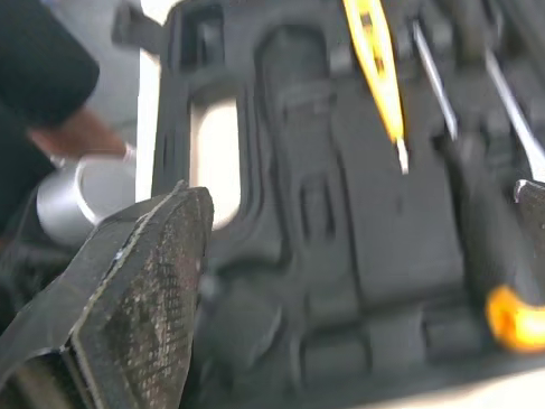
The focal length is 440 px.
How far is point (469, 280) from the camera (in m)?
0.162
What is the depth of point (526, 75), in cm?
20.0
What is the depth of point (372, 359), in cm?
16.0
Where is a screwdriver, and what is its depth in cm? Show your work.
Pixel: (370, 37)
Opposite edges: (361, 68), (393, 60)
Size in the image = √((393 - 361)² + (68 - 60)²) = 33 px
Real size ≈ 1.6 cm
Depth = focal length · real size / size in the image = 440 · 1.6 / 33 = 21.3 cm
